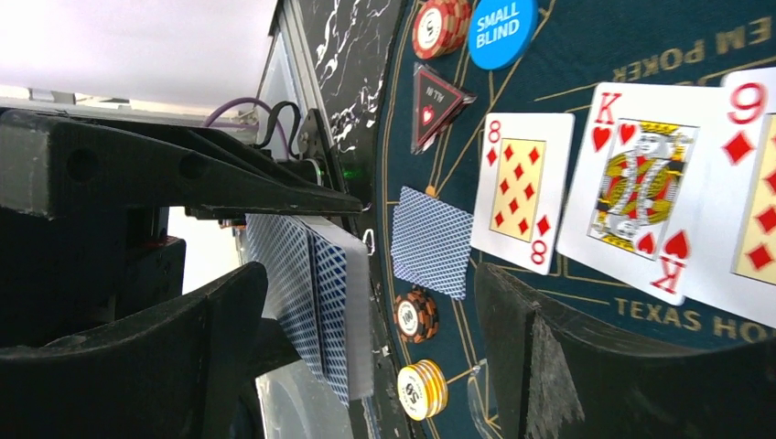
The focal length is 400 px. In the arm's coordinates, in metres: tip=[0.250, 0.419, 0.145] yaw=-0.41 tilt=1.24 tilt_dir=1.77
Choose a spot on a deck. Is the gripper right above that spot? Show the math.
Deck: pixel (316, 302)
Spot straight below the gripper: (367, 270)
Gap right in the picture ≈ -0.009 m
Gap up in the picture ≈ -0.012 m
Picture right, in the arm's axes = (cos(yaw), sin(yaw)) = (cos(-0.41), sin(-0.41)) = (0.917, -0.399)
Picture up, in the arm's axes = (-sin(yaw), cos(yaw)) = (0.399, 0.917)
Move = gap right × picture right + gap up × picture up = -0.009 × (0.917, -0.399) + (-0.012) × (0.399, 0.917) = (-0.013, -0.007) m
Target = tip + move = (0.250, 0.419) + (-0.013, -0.007) = (0.237, 0.412) m
Length of the move = √((-0.013)² + (-0.007)²) = 0.015 m
Lined up (within 0.02 m)? 0.015 < 0.02, so yes
